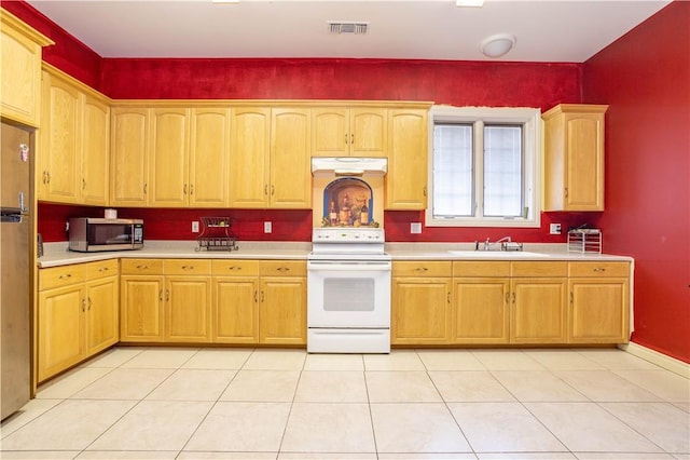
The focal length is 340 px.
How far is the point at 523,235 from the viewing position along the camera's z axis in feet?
12.7

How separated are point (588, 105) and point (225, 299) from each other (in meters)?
4.09

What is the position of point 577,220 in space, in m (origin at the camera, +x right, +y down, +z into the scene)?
(2.61, -0.10, 3.87)

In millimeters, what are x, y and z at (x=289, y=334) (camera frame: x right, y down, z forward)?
(-517, 968, 3209)

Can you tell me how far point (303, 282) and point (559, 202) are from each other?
2.78 metres

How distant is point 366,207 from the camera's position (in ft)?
12.4

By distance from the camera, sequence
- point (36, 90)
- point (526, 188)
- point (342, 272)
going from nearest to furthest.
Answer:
point (36, 90) < point (342, 272) < point (526, 188)

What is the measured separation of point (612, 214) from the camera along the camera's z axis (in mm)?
3477

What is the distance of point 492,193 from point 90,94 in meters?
4.23

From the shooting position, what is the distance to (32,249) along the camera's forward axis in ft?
7.24

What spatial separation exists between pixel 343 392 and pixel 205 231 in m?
2.33

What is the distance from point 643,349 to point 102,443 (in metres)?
4.16

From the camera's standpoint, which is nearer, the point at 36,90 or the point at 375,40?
the point at 36,90

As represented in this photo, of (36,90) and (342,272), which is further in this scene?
(342,272)

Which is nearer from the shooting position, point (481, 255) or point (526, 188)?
point (481, 255)

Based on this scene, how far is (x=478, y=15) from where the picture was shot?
306 centimetres

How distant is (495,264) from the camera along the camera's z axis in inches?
127

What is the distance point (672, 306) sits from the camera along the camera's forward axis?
9.38 ft

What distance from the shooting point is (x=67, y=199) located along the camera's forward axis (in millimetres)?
2936

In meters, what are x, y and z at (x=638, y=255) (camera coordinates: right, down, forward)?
(2.70, 0.23, 3.17)

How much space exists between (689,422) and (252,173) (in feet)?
12.3

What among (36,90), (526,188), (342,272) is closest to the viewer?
(36,90)

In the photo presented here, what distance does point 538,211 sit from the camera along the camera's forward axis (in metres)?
3.88
